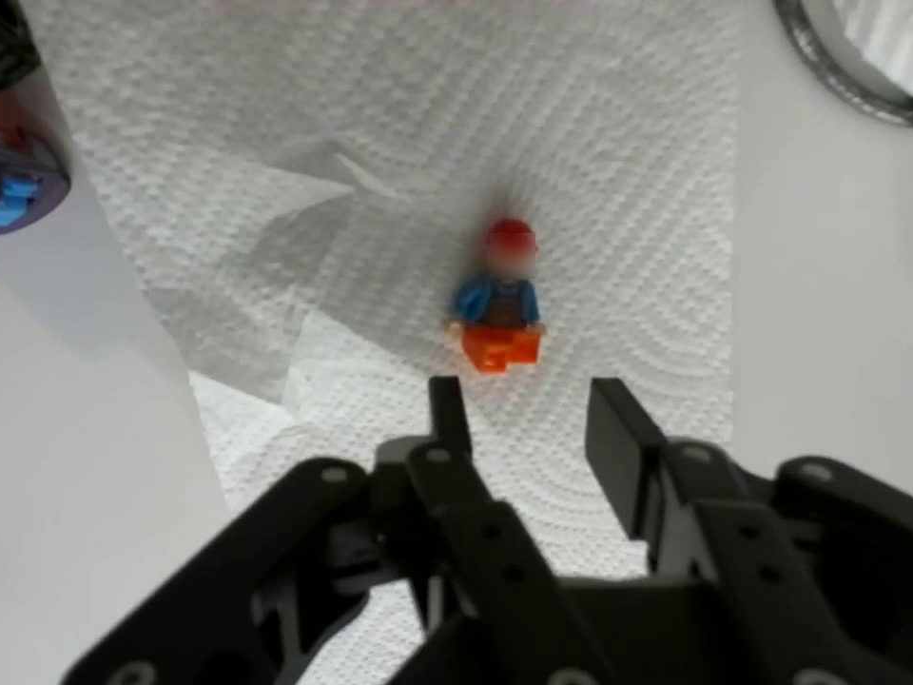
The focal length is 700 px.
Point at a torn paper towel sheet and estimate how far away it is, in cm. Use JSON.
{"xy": [316, 134], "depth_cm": 15.9}
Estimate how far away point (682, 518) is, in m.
0.108
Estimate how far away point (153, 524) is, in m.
0.202
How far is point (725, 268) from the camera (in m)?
0.192
